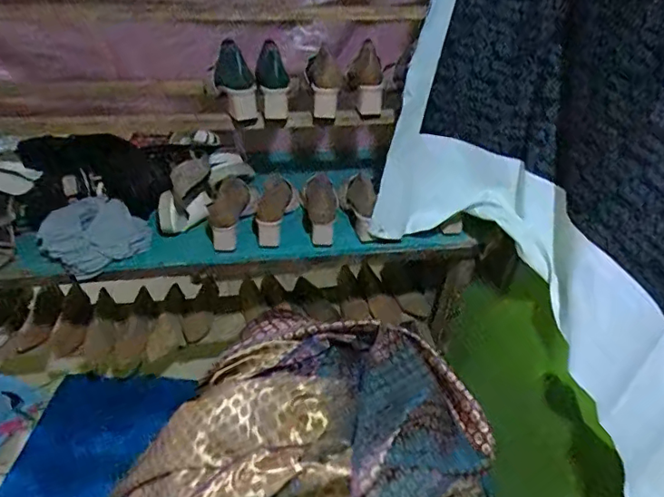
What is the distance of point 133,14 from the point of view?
3.694 feet

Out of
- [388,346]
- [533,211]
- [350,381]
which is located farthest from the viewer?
[533,211]

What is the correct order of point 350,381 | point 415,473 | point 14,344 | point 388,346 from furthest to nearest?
point 14,344 → point 388,346 → point 350,381 → point 415,473

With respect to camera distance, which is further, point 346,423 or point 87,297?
point 87,297

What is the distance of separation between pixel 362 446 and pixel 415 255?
88.4 cm

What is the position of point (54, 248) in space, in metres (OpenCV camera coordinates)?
(-0.555, 0.001, 1.077)

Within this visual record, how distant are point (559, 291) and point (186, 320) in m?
0.982

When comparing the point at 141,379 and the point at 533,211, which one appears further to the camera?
the point at 141,379

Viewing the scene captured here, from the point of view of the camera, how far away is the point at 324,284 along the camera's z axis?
5.349 ft

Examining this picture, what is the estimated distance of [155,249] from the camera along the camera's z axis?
1.133m

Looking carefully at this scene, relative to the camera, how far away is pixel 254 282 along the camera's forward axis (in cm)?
162.0

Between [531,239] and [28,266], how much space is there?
101.4 cm

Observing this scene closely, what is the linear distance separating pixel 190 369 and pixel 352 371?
35.30 inches

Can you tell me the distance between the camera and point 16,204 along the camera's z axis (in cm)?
122.0

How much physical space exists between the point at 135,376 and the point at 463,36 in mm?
1291

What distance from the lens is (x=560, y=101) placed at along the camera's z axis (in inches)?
40.01

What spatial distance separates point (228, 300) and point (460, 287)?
0.708m

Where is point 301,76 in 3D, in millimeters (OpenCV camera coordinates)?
(-70, -397, 1242)

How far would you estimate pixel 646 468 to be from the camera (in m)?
0.737

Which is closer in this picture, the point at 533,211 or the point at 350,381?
the point at 350,381

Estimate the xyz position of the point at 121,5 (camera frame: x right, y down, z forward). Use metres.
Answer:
(-0.426, -0.490, 1.086)

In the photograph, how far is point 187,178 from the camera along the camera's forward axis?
1102 mm

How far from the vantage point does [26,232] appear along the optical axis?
110.7 cm
